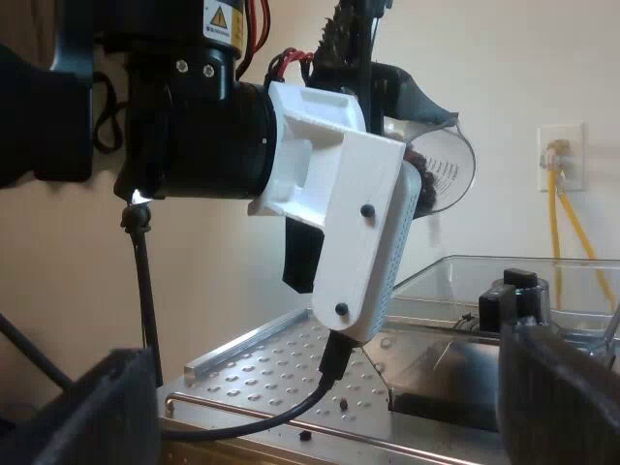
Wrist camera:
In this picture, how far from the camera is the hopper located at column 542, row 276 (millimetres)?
402
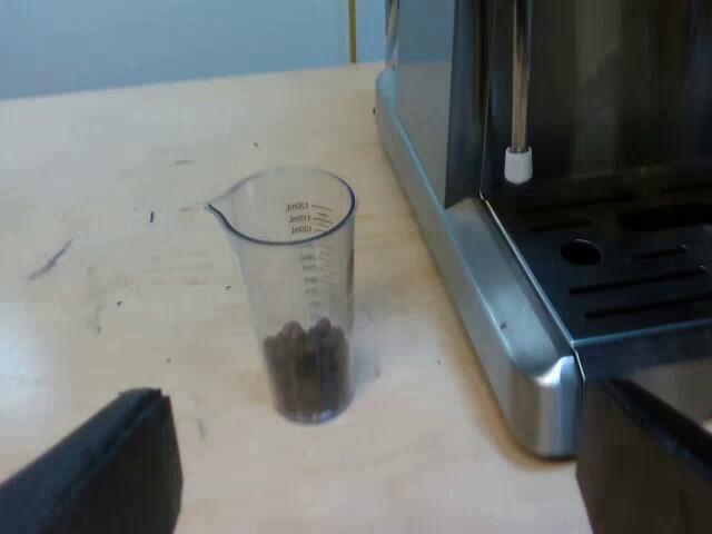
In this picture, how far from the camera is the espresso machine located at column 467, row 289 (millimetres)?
325
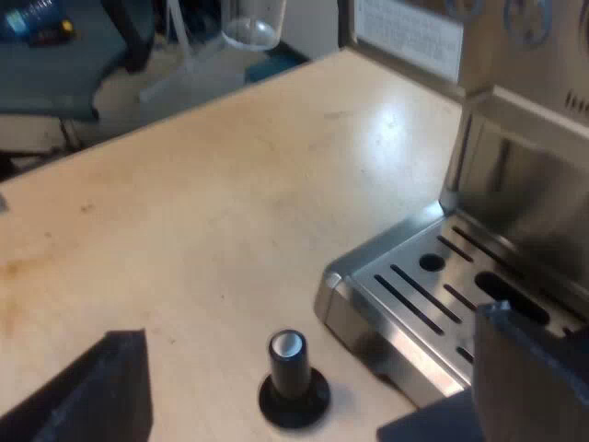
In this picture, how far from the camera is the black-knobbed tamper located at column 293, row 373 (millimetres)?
350
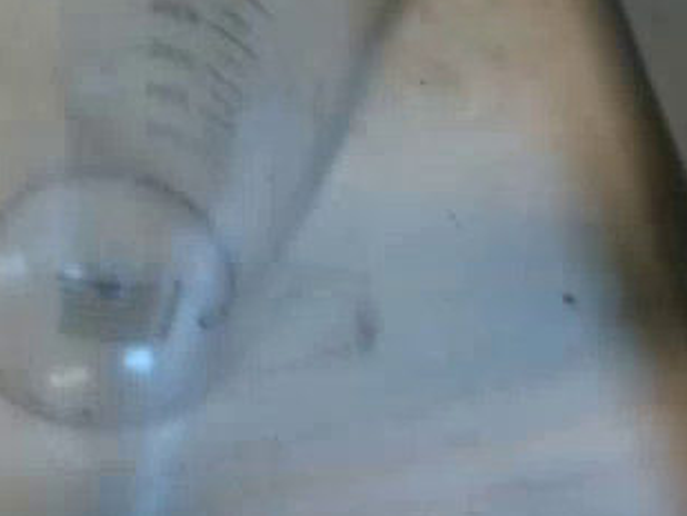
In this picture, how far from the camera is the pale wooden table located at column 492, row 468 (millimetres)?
191
